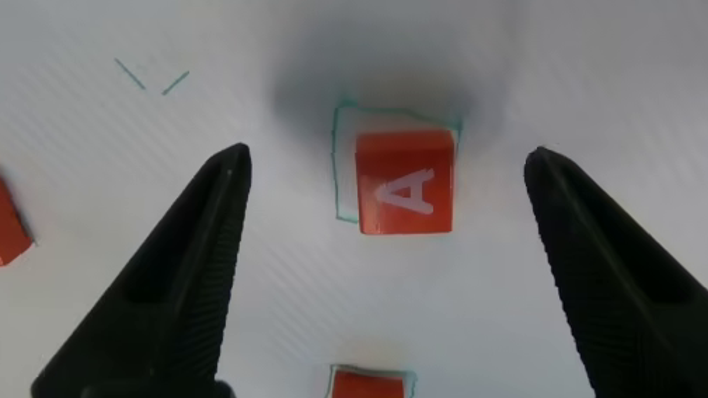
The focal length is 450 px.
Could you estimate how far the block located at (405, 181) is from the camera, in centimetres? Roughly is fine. 14 cm
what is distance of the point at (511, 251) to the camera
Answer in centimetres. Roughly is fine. 16 cm
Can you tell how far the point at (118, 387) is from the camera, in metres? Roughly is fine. 0.06 m
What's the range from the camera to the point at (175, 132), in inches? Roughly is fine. 6 in
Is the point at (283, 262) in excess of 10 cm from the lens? yes
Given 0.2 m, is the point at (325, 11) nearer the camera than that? yes
